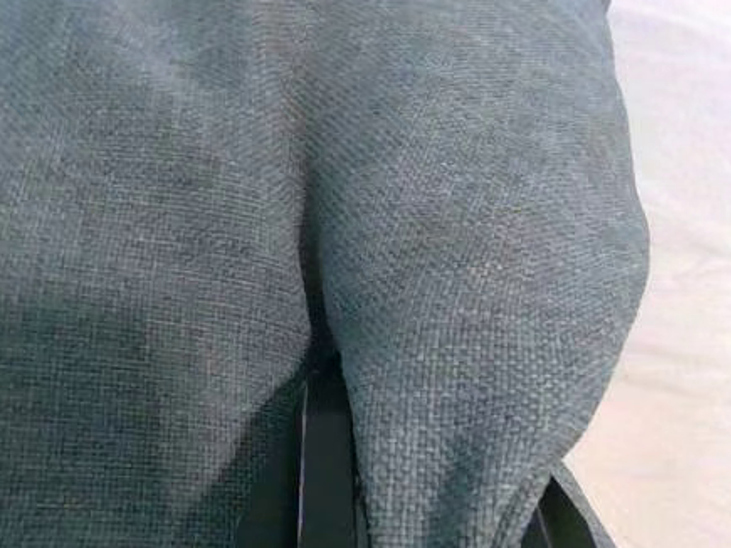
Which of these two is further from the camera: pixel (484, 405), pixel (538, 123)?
Of the two, pixel (484, 405) and pixel (538, 123), the farther is pixel (538, 123).
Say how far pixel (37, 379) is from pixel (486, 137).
Between pixel (37, 379) and pixel (486, 137), the distance is 2.8 in.
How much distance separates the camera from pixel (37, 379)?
Pixel (37, 379) sits 3.4 in from the camera.
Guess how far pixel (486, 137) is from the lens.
Along the camera's viewing axis, pixel (486, 137) is 4.1 in out.
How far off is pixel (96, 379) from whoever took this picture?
Pixel (96, 379) sits 3.5 in from the camera.
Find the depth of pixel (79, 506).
Looking through the camera, pixel (79, 506) is about 3.4 in away.
